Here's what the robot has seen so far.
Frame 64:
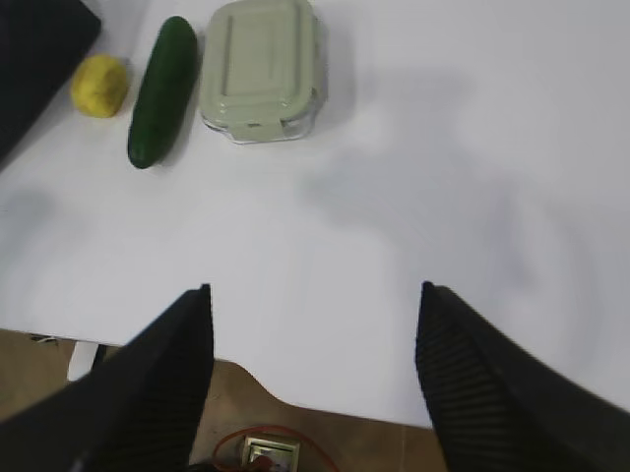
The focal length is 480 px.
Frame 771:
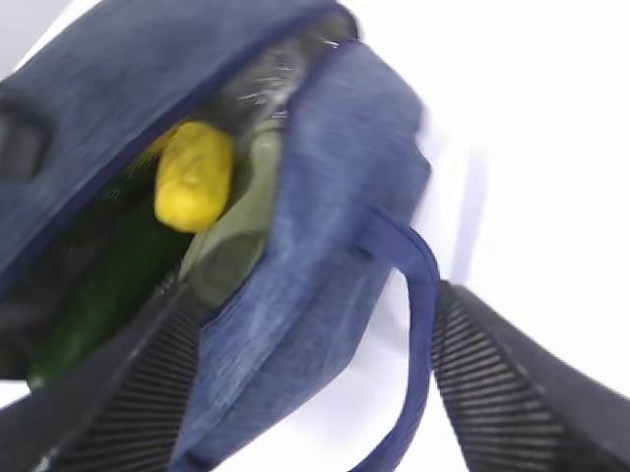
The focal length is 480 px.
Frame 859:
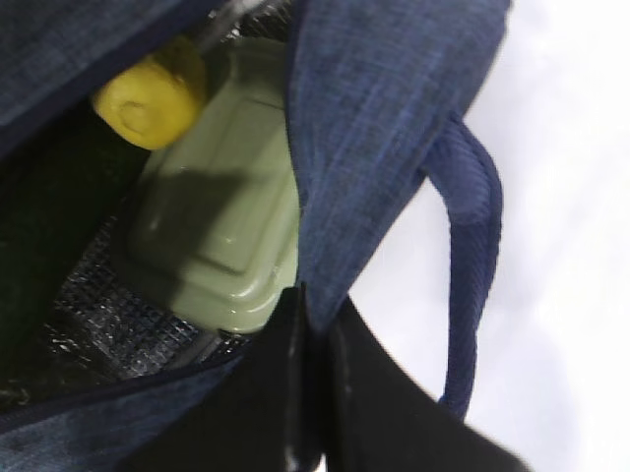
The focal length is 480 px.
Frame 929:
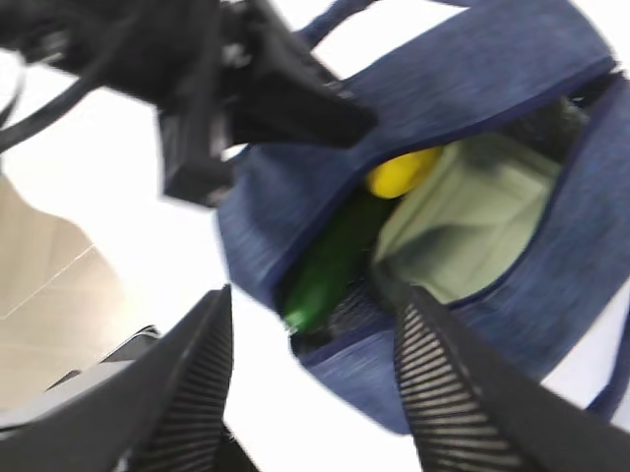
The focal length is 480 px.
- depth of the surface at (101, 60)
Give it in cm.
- approx. 20.6 cm
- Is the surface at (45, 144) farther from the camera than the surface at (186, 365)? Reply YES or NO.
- YES
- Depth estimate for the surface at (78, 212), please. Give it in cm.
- approx. 43.6 cm
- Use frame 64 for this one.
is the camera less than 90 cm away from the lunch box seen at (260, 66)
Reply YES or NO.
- YES
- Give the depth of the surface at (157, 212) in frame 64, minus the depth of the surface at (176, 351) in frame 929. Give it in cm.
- 36.0 cm
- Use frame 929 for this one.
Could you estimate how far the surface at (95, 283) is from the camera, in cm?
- approx. 119.4 cm
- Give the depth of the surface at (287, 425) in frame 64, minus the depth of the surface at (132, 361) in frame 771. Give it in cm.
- 106.1 cm
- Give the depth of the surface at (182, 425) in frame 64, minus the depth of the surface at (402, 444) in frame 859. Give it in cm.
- 3.6 cm
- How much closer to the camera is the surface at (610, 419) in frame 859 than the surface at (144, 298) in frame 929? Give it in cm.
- 7.5 cm
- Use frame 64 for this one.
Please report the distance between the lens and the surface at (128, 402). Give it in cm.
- approx. 7.2 cm
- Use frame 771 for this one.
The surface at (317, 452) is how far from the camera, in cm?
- approx. 30.1 cm
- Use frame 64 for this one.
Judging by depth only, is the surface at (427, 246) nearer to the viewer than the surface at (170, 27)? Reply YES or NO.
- YES
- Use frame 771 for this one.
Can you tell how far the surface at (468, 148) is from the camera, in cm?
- approx. 35.0 cm
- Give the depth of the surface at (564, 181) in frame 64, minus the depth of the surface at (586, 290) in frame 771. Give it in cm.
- 8.9 cm
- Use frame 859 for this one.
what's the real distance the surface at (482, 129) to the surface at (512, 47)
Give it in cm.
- approx. 6.9 cm
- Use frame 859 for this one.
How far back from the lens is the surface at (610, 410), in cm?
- approx. 33.2 cm
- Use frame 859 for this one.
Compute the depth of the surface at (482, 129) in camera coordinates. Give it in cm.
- approx. 36.0 cm
